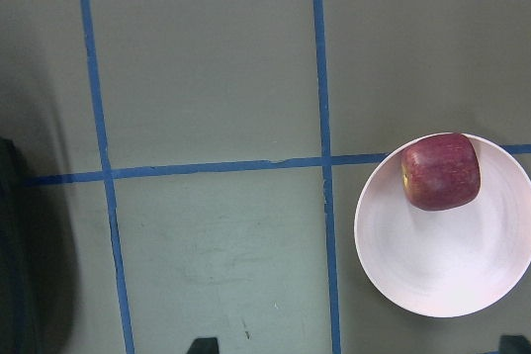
checking depth order, the apple at column 440, row 163 or the bowl at column 442, row 264 nearer the camera? -> the apple
How much is the width of the apple at column 440, row 163? In millimeters, please. -> 70 mm
